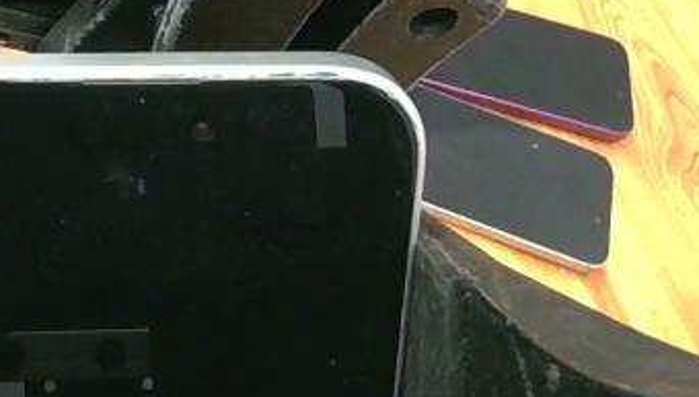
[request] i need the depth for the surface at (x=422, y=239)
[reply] approximately 121 millimeters
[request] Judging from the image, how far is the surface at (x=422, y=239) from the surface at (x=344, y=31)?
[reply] approximately 39 millimeters
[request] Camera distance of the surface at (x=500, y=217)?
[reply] approximately 455 millimeters
